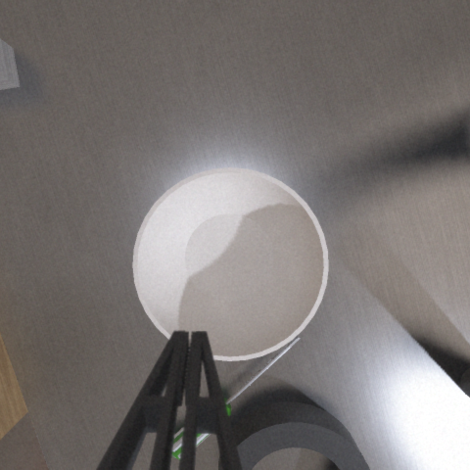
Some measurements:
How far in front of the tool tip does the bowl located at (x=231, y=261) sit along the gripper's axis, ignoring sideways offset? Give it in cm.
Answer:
around 12.0 centimeters
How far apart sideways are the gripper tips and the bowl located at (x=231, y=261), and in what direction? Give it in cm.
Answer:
1.8 centimeters to the right
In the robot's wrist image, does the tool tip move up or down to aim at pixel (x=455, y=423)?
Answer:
down
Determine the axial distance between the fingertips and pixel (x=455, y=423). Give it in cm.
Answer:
around 7.7 centimeters
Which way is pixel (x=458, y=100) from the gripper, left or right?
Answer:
right
